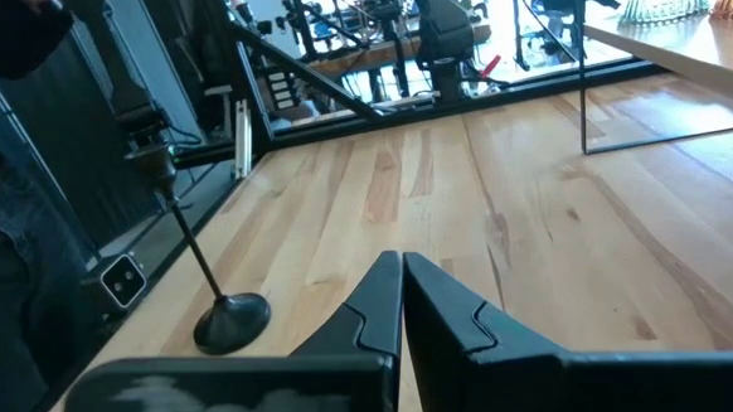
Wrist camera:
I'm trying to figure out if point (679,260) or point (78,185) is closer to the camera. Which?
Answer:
point (679,260)
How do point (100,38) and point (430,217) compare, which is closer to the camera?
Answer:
point (100,38)
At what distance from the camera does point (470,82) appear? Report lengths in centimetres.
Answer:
~72.6cm
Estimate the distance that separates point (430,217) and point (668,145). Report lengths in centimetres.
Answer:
~28.6cm
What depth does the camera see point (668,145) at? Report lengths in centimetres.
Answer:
~45.6cm
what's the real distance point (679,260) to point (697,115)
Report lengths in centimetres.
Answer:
~31.0cm
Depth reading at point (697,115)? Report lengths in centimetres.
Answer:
~50.3cm
